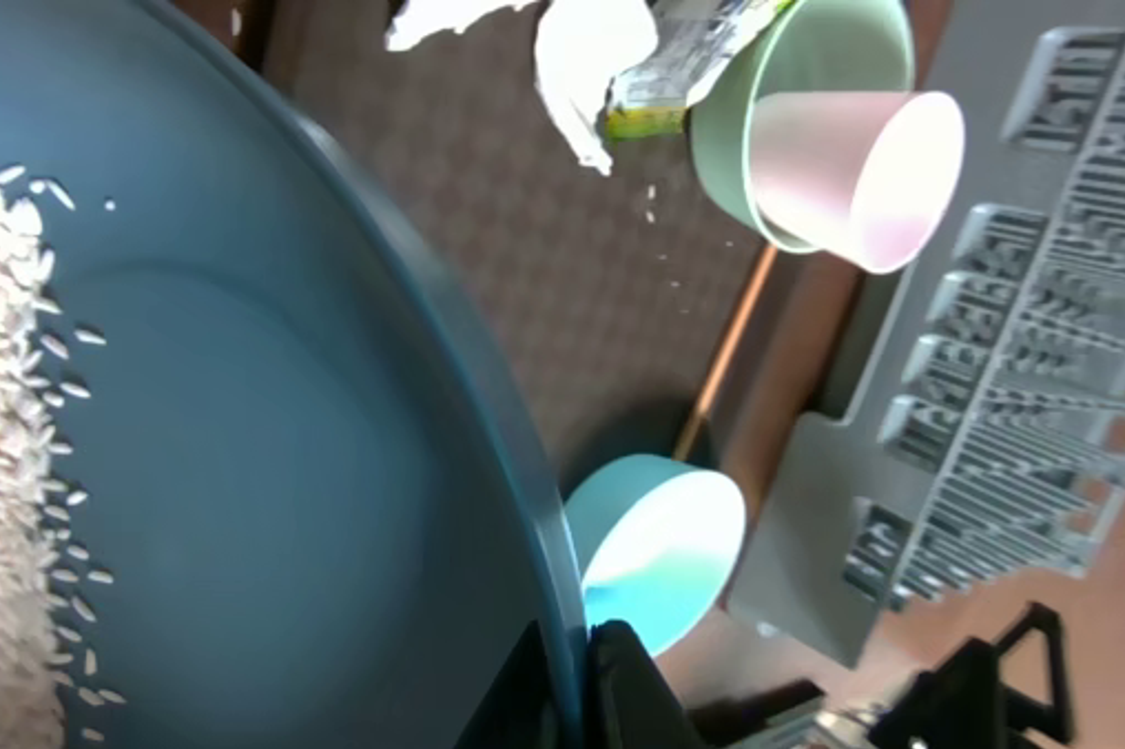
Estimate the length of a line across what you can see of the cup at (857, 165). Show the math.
Actual size ≈ 7.0 cm
Edge pixels: (857, 91), (857, 264)
Size in pixels = 264 - 91 = 173 px
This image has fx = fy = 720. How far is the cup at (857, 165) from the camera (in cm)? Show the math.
Depth = focal length * actual size / size in pixels = 720 * 7.0 / 173 = 29.1 cm
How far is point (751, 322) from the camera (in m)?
0.411
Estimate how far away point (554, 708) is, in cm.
7.1
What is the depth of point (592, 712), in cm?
7.6
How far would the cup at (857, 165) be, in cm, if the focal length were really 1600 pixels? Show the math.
Depth = focal length * actual size / size in pixels = 1600 * 7.0 / 173 = 64.7 cm
